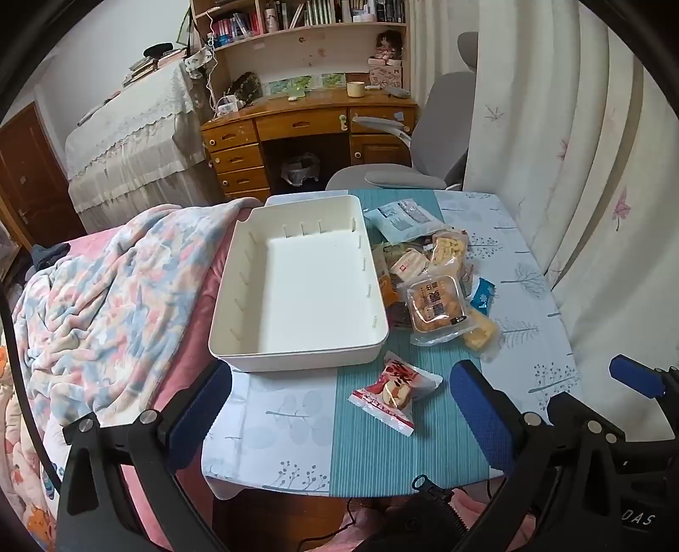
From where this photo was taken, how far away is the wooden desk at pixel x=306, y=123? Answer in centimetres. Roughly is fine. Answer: ~118 centimetres
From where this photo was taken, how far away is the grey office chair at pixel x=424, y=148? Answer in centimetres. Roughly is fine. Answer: ~85 centimetres
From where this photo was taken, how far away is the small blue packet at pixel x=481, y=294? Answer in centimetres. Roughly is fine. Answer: ~45 centimetres
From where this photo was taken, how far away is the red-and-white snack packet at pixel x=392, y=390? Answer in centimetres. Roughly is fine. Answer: ~33 centimetres
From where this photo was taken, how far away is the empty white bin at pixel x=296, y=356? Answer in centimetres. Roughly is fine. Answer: ~36 centimetres
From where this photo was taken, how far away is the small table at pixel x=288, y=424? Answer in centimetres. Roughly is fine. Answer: ~37 centimetres
